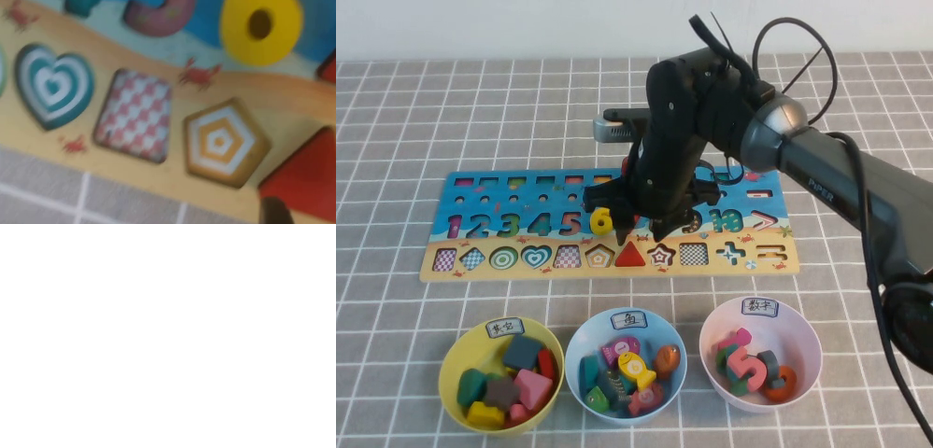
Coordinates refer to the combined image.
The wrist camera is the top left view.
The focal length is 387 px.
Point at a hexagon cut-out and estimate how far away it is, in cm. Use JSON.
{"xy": [219, 143], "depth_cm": 16.3}
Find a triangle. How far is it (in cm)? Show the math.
Pixel: (312, 179)
Edge pixels: (300, 212), (328, 128)
Apparent span = sqrt((328 - 300)^2 + (212 - 128)^2) = 89 px
Actual span ≈ 3.6 cm
Depth = focal length * actual span / apparent span = 387 * 3.6 / 89 = 15.7 cm
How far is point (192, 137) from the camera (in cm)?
16.5
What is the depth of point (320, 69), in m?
0.146
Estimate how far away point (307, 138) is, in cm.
15.4
